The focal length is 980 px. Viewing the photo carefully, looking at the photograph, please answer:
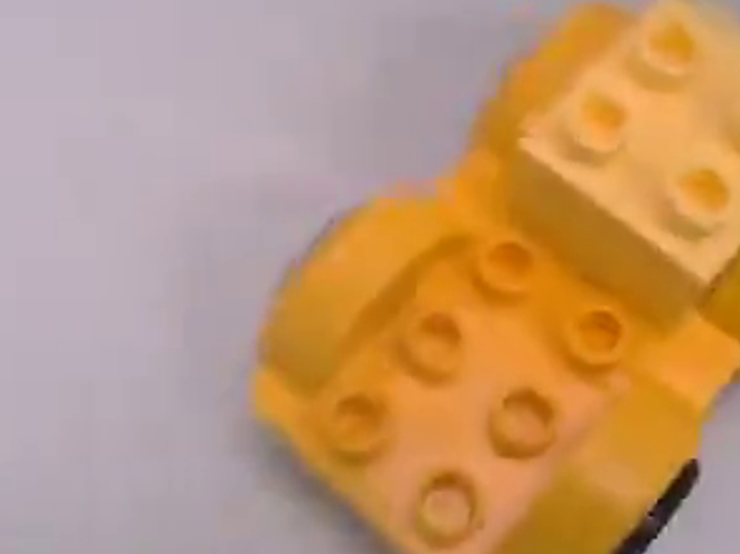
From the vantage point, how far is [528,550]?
0.13 metres

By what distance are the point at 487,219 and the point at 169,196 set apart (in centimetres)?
6.2

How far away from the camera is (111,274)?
17.1 cm

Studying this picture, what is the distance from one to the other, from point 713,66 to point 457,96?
0.06 meters

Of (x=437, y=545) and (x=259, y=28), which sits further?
(x=259, y=28)

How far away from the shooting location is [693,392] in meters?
0.14

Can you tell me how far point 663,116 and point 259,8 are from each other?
0.297ft

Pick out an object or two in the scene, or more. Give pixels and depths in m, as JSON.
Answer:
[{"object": "chassis", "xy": [452, 412], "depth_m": 0.138}, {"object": "paler yellow block", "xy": [691, 136], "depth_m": 0.137}]

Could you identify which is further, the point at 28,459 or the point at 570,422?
the point at 28,459

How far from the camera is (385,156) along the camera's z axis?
0.18 meters

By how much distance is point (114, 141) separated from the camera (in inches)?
7.18

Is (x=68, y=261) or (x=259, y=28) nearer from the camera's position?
(x=68, y=261)

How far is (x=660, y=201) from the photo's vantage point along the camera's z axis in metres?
0.13

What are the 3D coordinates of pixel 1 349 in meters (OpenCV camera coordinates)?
(-0.063, 0.012, 0.165)

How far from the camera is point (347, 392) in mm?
137

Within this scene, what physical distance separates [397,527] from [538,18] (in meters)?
0.11

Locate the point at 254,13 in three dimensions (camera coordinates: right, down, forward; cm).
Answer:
(-2.3, -5.3, 19.4)

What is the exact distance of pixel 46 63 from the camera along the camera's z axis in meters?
0.19
